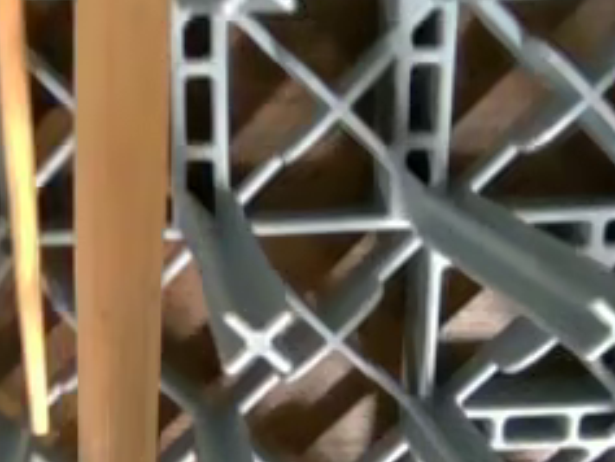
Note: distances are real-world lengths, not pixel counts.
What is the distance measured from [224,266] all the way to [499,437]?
11.0cm

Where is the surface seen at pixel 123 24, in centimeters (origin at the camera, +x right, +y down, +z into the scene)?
(-1.4, -1.6, 6.4)

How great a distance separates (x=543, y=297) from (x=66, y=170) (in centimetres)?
10.5

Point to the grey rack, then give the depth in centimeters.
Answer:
(535, 385), 23.1 centimeters

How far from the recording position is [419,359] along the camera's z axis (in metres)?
0.221

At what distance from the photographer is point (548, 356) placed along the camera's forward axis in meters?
0.234

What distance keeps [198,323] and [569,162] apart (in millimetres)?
97

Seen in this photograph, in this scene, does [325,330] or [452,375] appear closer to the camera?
[325,330]

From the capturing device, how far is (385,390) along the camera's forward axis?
0.761ft

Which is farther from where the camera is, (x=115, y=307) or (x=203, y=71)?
(x=203, y=71)

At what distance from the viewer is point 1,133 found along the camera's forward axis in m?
0.179

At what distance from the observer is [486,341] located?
0.766ft

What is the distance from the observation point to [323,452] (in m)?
0.234

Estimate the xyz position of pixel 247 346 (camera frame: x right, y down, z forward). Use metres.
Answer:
(-0.009, 0.017, 0.125)

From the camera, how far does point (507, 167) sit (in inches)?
8.57

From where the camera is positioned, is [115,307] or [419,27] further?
[419,27]

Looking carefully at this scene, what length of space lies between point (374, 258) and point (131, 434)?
0.472ft

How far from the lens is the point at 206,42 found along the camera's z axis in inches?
7.57
